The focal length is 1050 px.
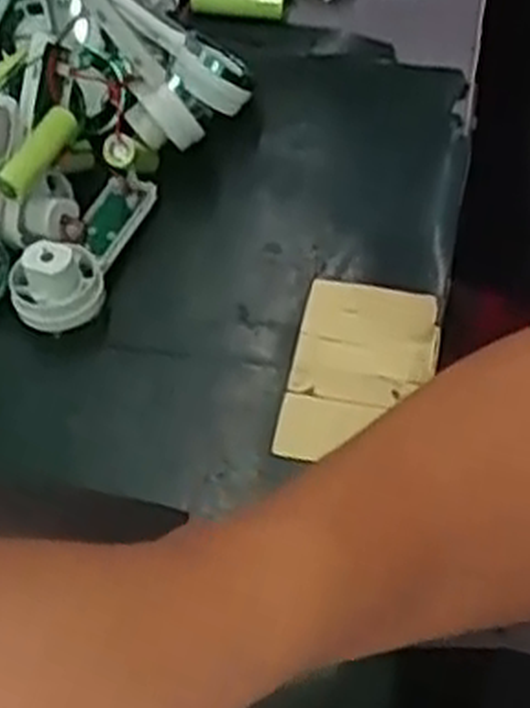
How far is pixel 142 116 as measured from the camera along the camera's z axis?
48.9 centimetres

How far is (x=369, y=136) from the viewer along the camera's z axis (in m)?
0.537

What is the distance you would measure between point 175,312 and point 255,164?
0.306 ft

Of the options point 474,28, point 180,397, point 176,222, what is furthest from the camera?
point 474,28

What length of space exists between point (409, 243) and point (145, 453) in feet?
0.511

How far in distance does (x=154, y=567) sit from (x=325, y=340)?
0.222 m

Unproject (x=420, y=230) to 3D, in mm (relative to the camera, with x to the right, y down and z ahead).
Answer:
(72, -57, 496)

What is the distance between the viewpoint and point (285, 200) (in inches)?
19.97

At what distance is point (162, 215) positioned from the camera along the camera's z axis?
499mm

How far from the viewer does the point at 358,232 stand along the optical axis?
500 mm

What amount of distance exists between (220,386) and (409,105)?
0.626 ft

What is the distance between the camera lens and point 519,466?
318 mm

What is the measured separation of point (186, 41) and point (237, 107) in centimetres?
3.8

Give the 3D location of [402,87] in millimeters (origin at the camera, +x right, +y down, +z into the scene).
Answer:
(70, -134, 552)

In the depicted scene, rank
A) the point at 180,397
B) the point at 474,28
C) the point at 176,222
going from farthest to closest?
the point at 474,28 → the point at 176,222 → the point at 180,397

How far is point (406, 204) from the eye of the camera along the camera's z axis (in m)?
0.507

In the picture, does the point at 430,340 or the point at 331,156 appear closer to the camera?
the point at 430,340

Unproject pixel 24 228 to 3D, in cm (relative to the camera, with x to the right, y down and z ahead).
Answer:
(-10.6, -5.5, 47.3)

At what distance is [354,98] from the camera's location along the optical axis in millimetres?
551

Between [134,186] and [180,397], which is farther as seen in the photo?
[134,186]

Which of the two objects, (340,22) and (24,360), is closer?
(24,360)

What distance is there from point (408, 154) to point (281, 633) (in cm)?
32.7

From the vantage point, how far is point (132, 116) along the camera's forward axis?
49.3 centimetres
